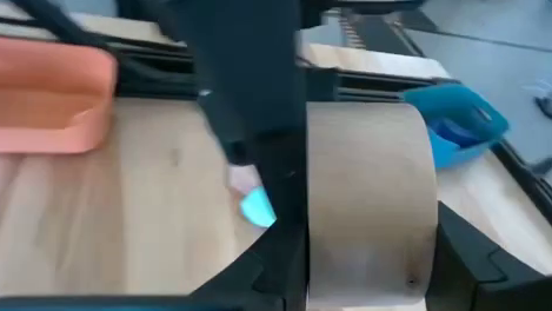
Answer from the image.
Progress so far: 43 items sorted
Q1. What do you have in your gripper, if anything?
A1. A tan block-like object

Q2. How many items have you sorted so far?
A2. 43 items

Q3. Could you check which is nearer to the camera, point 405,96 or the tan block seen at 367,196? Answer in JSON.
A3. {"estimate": "tan block seen at 367,196"}

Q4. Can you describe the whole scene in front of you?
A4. I'm looking over a light wooden tabletop with dark rails and cables around its far side. There is an orange-pink tray on the left, a teal bin on the right, and small pink and cyan items between them. My dark gripper and a tan piece fill much of the foreground.

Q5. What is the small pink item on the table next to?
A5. It is next to a bright cyan object.

